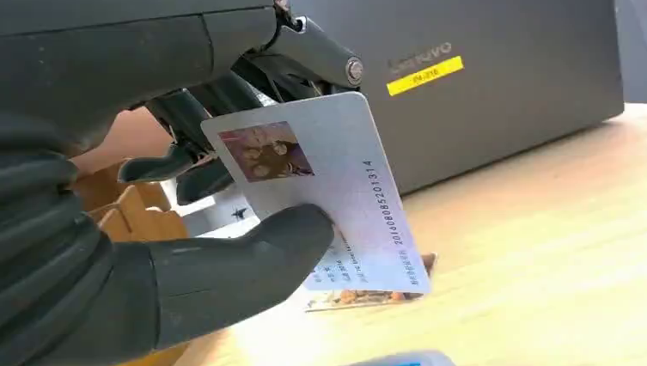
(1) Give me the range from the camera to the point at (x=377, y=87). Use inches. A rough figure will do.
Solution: 14 in
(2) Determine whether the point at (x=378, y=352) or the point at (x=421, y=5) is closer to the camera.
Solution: The point at (x=378, y=352)
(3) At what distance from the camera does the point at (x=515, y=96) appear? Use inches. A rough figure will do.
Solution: 15 in
